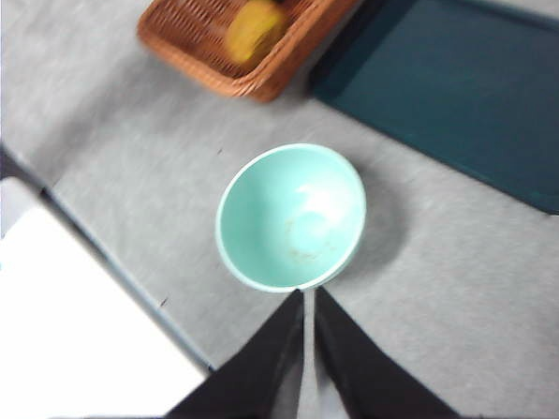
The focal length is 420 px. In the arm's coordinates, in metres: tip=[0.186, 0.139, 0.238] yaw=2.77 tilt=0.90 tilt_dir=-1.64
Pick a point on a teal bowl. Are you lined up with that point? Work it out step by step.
Teal bowl: pixel (292, 215)
Spot straight below the gripper: (408, 371)
Error right in the image ≈ -0.087 m
Error up in the image ≈ 0.128 m
Image right, in the arm's axes = (cos(yaw), sin(yaw)) = (cos(2.77), sin(2.77)) = (-0.932, 0.363)
Image up, in the arm's axes = (-sin(yaw), cos(yaw)) = (-0.363, -0.932)
Move = error right × image right + error up × image up = -0.087 × (-0.932, 0.363) + 0.128 × (-0.363, -0.932) = (0.035, -0.151) m
New position = tip + move = (0.186, 0.139) + (0.035, -0.151) = (0.221, -0.012) m
Distance to move = √(0.035² + (-0.151)²) = 0.155 m
Lined up (within 0.02 m)? 0.155 ≥ 0.02, so no
